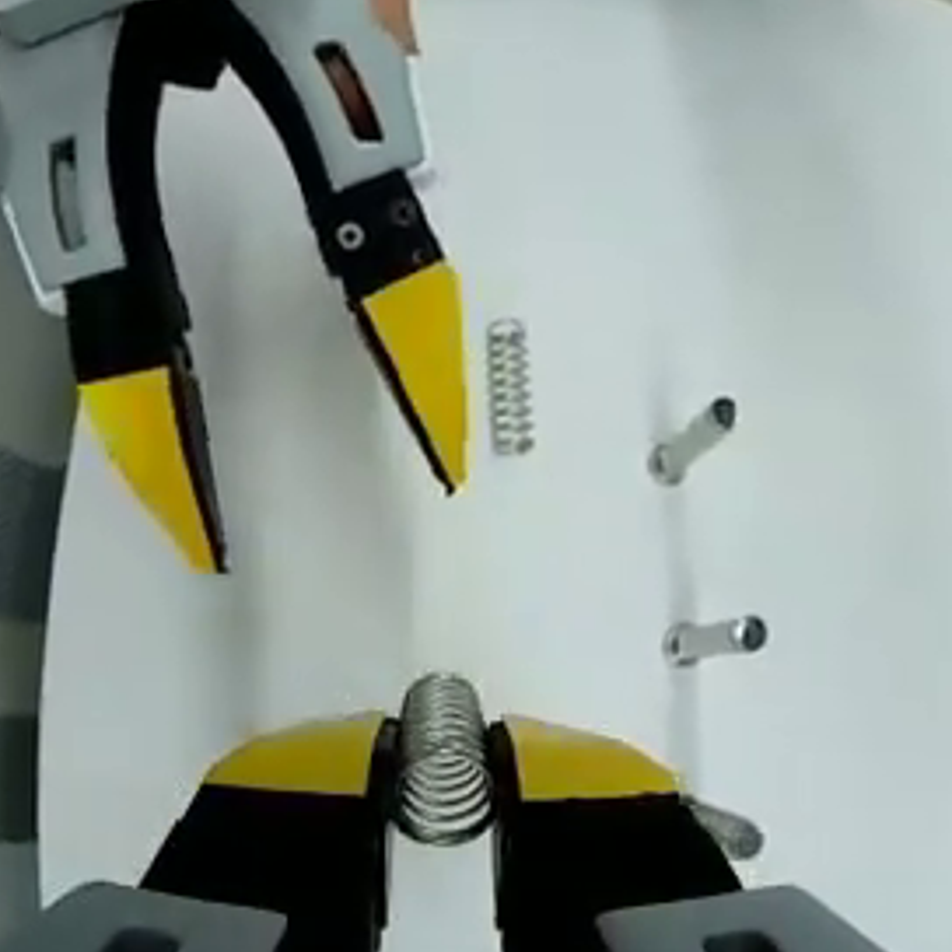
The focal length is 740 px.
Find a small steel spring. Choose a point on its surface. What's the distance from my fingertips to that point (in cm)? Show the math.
Where the fingertips would meet: pixel (449, 737), depth ~ 12.5 cm
Small steel spring: pixel (505, 341), depth ~ 29.5 cm
Ahead = object depth - fingertip depth = 29.5 - 12.5 = 17.0 cm
Right of the fingertips ~ 2.7 cm
Down from the fingertips ~ -8.5 cm
Straight-line distance = sqrt(ahead**2 + right**2 + down**2) = sqrt(17.0**2 + 2.7**2 + (-8.5)**2) = 19.2 cm
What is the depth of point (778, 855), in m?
0.223
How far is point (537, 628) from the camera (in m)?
0.257
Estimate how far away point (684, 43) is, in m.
0.379
